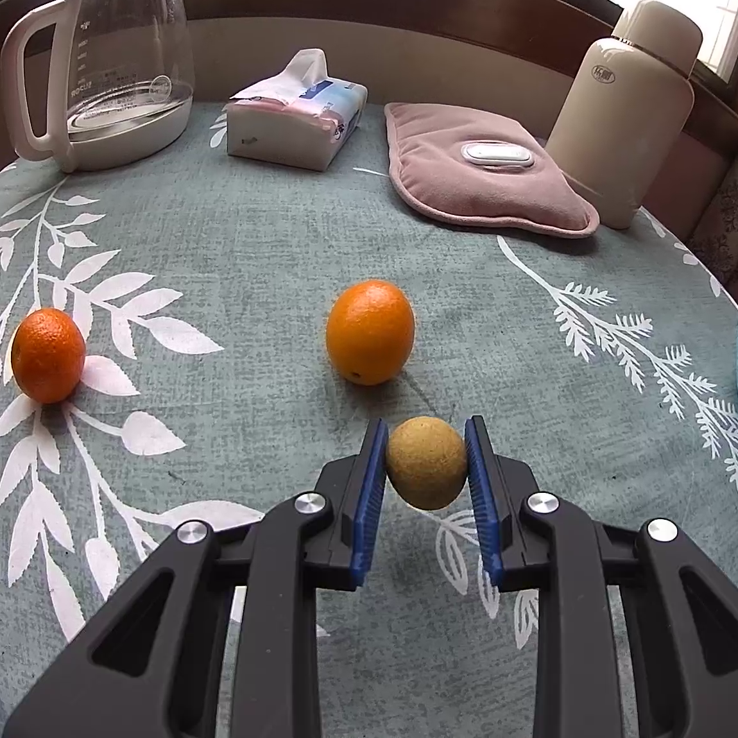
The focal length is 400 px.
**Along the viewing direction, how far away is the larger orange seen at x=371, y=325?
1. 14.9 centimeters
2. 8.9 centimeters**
1

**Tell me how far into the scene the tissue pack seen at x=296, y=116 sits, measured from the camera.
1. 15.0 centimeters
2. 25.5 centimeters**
2

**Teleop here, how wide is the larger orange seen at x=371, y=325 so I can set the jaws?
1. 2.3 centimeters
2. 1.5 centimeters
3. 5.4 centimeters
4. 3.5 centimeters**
4

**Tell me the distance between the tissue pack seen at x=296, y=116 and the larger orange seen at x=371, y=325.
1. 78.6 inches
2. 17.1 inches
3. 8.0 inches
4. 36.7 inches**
3

